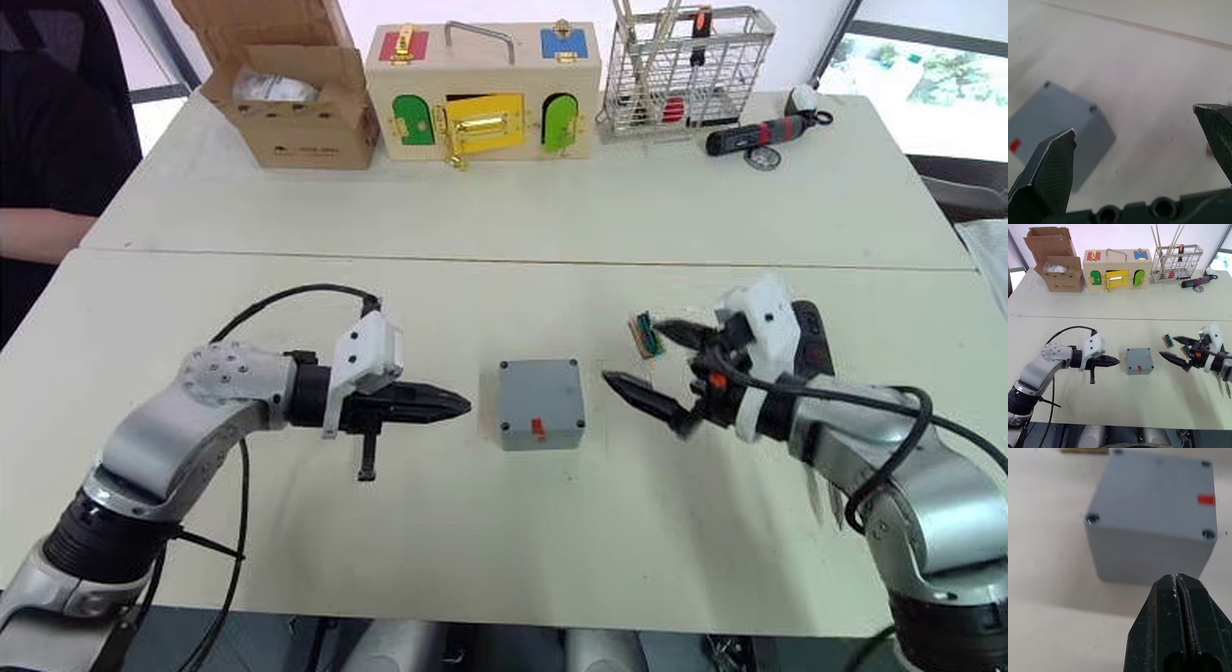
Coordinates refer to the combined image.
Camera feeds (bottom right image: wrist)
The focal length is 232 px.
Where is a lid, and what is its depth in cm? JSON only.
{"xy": [1158, 492], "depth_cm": 13.4}
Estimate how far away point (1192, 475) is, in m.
0.148
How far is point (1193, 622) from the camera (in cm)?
6.4
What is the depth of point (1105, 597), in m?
0.156
